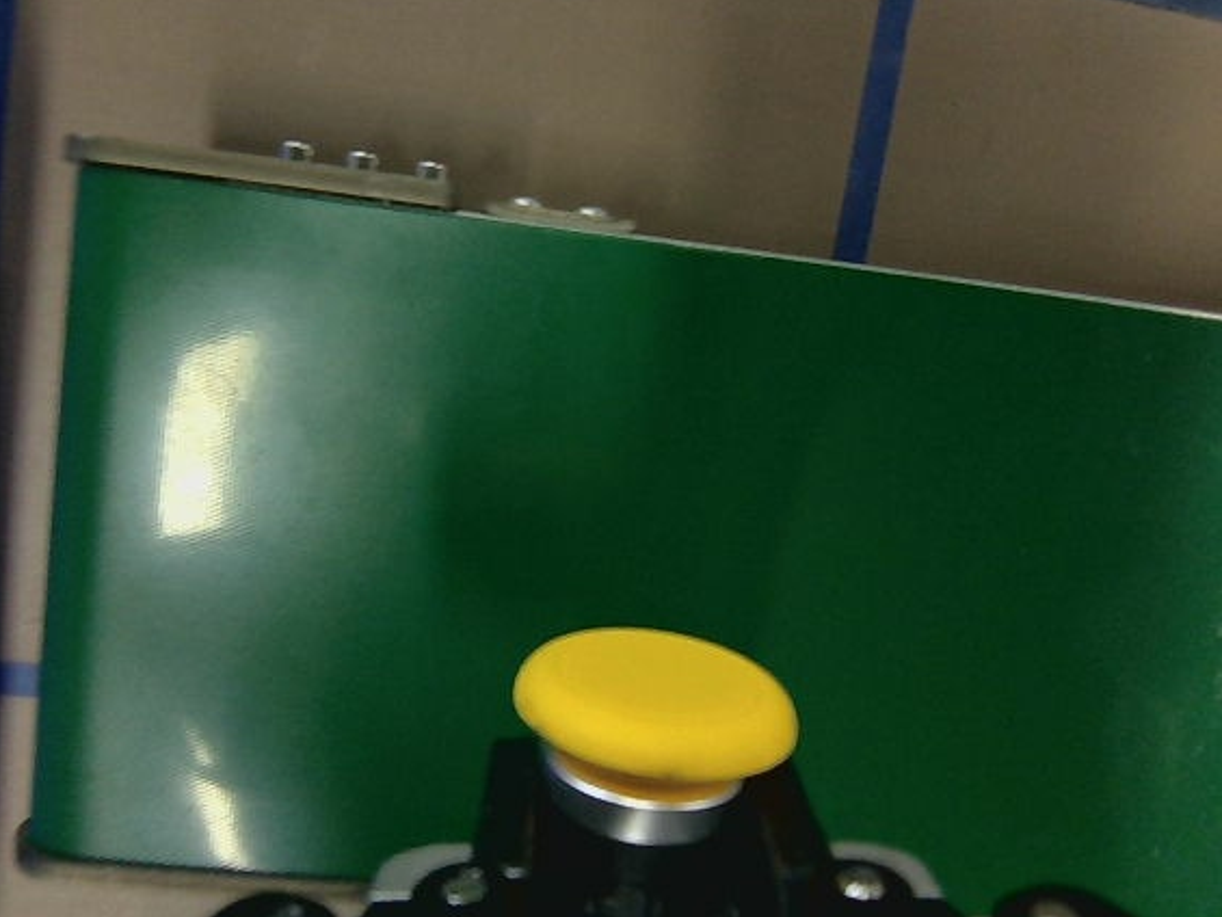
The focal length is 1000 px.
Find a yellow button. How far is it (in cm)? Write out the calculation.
Position in the image: (660, 714)
Edge pixels: (513, 693), (798, 734)
Apparent span = sqrt((798 - 513)^2 + (734 - 693)^2) = 288 px
True span: about 3.9 cm
Depth = focal length * true span / apparent span = 1000 * 3.9 / 288 = 13.5 cm
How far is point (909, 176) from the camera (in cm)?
29.0
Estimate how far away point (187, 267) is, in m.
0.21
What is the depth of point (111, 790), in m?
0.22
